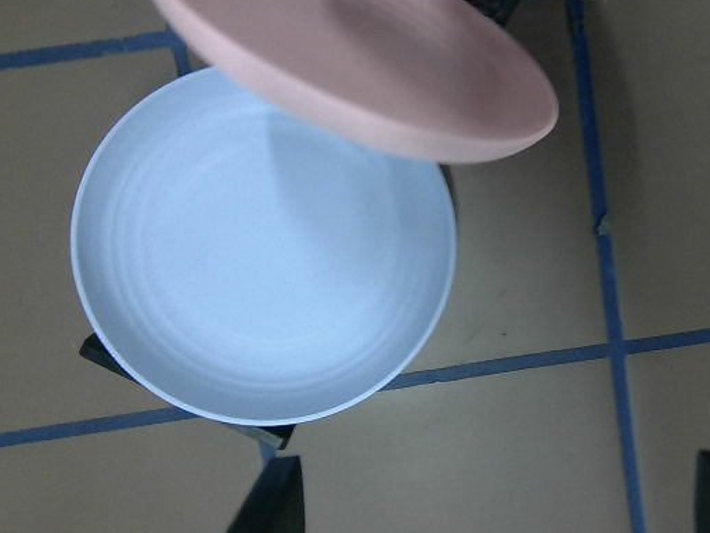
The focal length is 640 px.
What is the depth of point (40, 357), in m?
0.41
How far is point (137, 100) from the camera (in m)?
0.39
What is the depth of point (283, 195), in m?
0.39
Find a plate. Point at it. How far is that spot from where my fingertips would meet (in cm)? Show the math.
Where the fingertips would meet: pixel (493, 469), depth ≈ 16.0 cm
Plate: pixel (263, 260), depth ≈ 39.0 cm
Ahead = object depth − fingertip depth = 39.0 − 16.0 = 23.0 cm
Right of the fingertips ≈ -12.2 cm
Down from the fingertips ≈ -4.4 cm
Total distance = √(ahead² + right² + down²) = √(23.0² + (-12.2)² + (-4.4)²) = 26.4 cm
